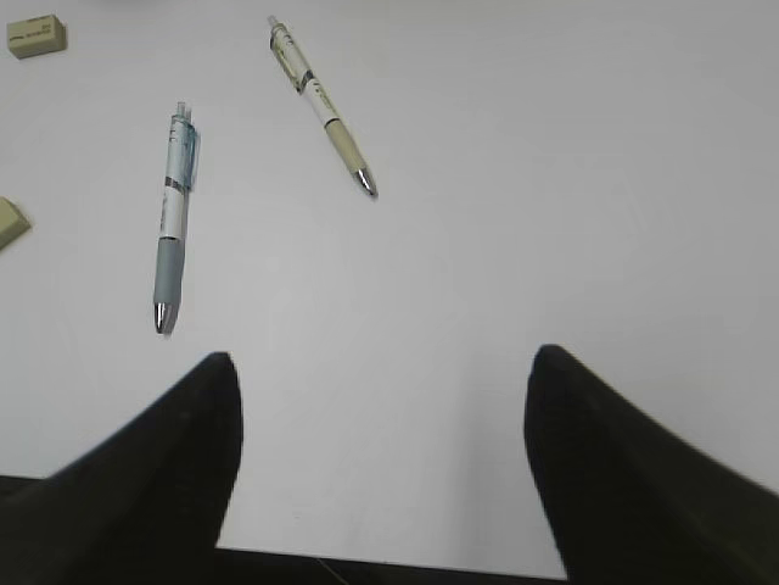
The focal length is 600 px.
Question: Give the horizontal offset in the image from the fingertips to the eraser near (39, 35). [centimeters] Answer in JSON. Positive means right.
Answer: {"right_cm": -21.7}

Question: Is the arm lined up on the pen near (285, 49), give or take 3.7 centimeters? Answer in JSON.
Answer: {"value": false}

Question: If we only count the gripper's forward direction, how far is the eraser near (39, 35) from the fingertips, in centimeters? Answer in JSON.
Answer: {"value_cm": 32.2}

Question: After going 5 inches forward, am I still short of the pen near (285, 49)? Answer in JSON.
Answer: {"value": true}

